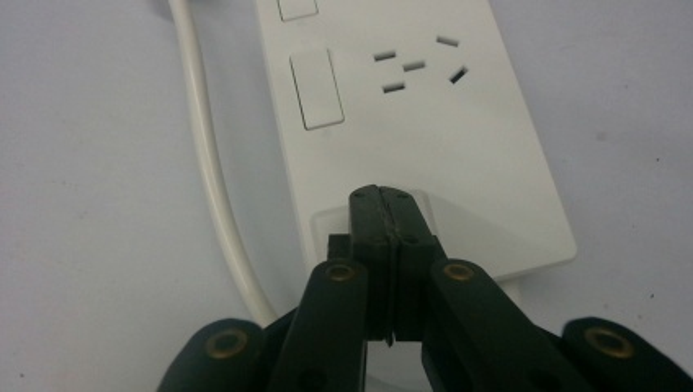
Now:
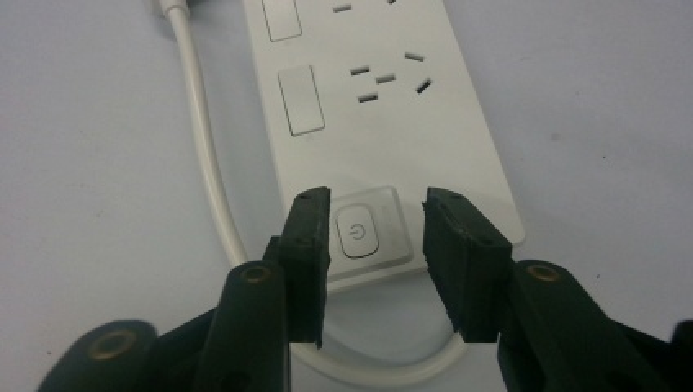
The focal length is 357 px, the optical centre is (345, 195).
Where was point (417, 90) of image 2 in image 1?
[451, 80]
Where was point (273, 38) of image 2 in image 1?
[285, 17]
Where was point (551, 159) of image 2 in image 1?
[597, 161]
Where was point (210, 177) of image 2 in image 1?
[210, 176]
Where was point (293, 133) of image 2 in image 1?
[307, 126]
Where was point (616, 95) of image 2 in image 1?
[672, 89]
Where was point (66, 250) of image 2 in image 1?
[45, 256]
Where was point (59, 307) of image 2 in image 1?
[36, 321]
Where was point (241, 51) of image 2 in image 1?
[246, 34]
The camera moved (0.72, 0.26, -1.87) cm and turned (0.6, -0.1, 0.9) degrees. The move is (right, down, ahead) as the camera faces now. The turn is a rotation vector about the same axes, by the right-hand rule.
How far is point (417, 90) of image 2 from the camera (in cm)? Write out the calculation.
In image 1: (451, 80)
Lens distortion: small
With the camera's turn undone = (451, 80) rotated by (-0.6, 0.1, -0.9) degrees = (450, 82)
Disparity in x = 450 - 417 = 33 px
Pixels from centre = 450 - 345 = 105 px
Depth = (focal length · move right - pixels from centre · move ahead) / disparity = (357 · 0.72 - 105 · (-1.87)) / 33 = (257.04 - (-196.35)) / 33 = 453.39 / 33 = 13.7 cm
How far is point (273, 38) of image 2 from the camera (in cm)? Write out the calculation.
In image 1: (285, 17)
Lens distortion: small
With the camera's turn undone = (285, 17) rotated by (-0.6, 0.1, -0.9) degrees = (283, 23)
Disparity in y = 23 - 38 = -15 px
Pixels from centre = 23 - 195 = -172 px
Depth = (focal length · move down - pixels from centre · move ahead) / disparity = (357 · 0.26 - (-172) · (-1.87)) / (-15) = (92.82 - 321.64) / (-15) = -228.82 / (-15) = 15.3 cm
